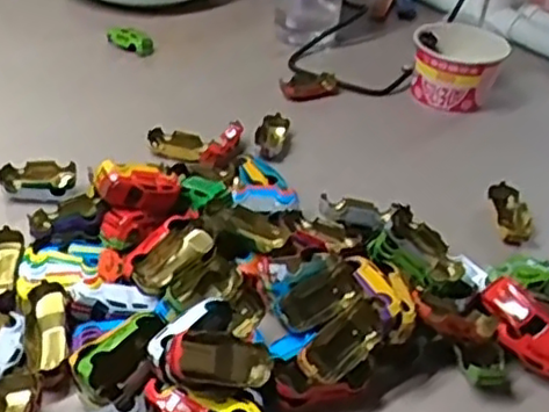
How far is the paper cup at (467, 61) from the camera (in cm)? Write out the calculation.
Edges: (414, 52), (511, 51)
Actual size ≈ 10.2 cm
Size in the image = √((511 − 414)² + (52 − 51)²) = 97 px
Focal length ≈ 750 px
Distance from the camera = focal length × actual size / size in the image = 750 × 10.2 / 97 = 78.9 cm
